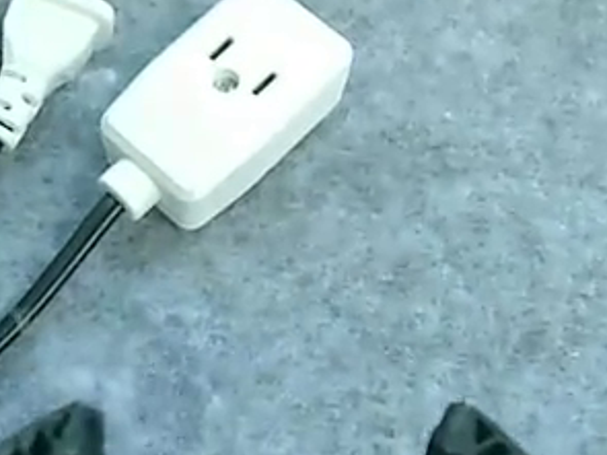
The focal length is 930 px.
the white plug seen at (223, 103) width:
3.2 centimetres.
length of the white plug seen at (223, 103):
5.5 centimetres.
